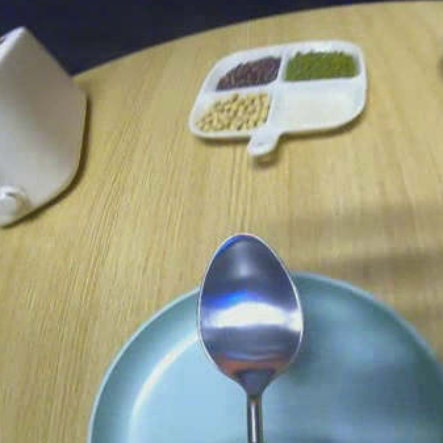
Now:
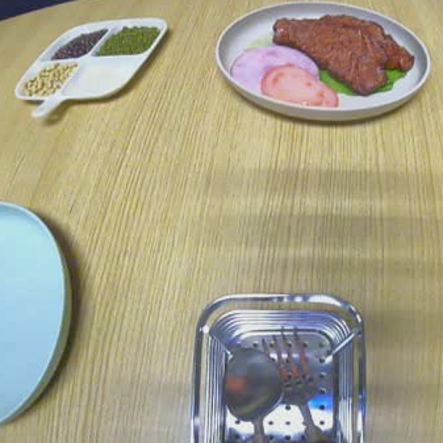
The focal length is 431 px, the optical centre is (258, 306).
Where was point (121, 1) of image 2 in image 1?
[259, 31]
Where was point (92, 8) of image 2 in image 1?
[226, 40]
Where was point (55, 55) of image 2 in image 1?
[222, 87]
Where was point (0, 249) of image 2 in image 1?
hidden
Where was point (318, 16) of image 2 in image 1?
out of view
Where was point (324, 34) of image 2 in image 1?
out of view
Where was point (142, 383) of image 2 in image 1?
out of view
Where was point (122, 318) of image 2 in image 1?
out of view
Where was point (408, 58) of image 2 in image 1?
out of view
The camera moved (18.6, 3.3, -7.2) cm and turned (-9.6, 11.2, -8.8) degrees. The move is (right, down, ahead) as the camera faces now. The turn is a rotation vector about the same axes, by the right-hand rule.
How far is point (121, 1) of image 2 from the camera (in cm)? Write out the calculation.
Match in image 1: (259, 31)
Lens distortion: too large to triangulate
Depth by eye ≈ 45.1 cm
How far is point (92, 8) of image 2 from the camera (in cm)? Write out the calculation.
Match in image 1: (226, 40)
Lens distortion: too large to triangulate
Depth by eye ≈ 45.6 cm
